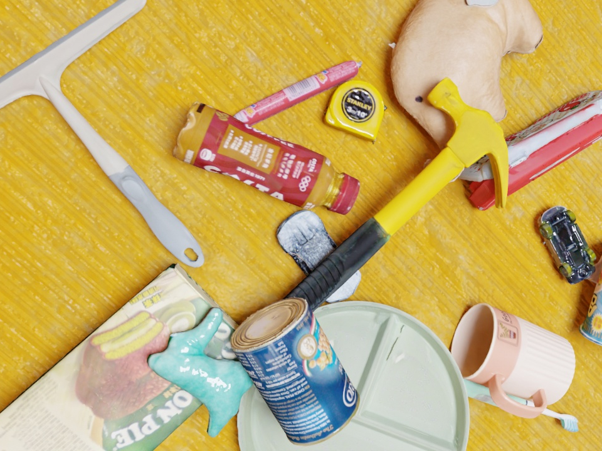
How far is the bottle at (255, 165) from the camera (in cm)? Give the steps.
Endpoints: (182, 127), (357, 197)
Physical span ≈ 18.2 cm
Span in the image = √((357 - 182)² + (197 - 127)²) = 188 px
Focal length ≈ 580 px
Depth = focal length × physical span / span in the image = 580 × 18.2 / 188 = 56.1 cm
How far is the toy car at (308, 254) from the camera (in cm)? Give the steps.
Endpoints: (288, 217), (351, 295)
Physical span ≈ 10.3 cm
Span in the image = √((351 - 288)² + (295 - 217)²) = 100 px
Depth = focal length × physical span / span in the image = 580 × 10.3 / 100 = 59.7 cm
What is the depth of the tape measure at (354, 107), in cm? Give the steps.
Endpoints: (331, 96), (383, 117)
Physical span ≈ 5.8 cm
Span in the image = √((383 - 331)² + (117 - 96)²) = 56 px
Depth = focal length × physical span / span in the image = 580 × 5.8 / 56 = 60.1 cm
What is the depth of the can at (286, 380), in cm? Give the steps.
Endpoints: (261, 309), (331, 436)
Physical span ≈ 12.9 cm
Span in the image = √((331 - 261)² + (436 - 309)²) = 145 px
Depth = focal length × physical span / span in the image = 580 × 12.9 / 145 = 51.6 cm
